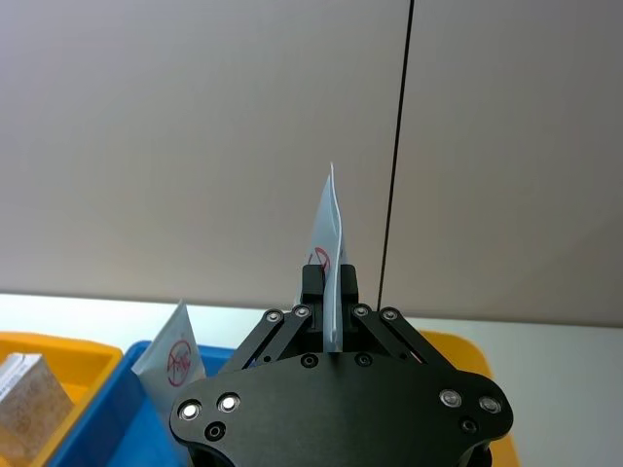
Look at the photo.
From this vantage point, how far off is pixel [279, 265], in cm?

53.4 cm

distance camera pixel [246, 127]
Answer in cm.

41.6 cm

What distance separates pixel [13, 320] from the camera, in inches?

21.7 in

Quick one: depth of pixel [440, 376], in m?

0.111 m

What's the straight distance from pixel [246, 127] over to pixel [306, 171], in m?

0.083 m

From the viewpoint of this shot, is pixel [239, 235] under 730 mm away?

yes

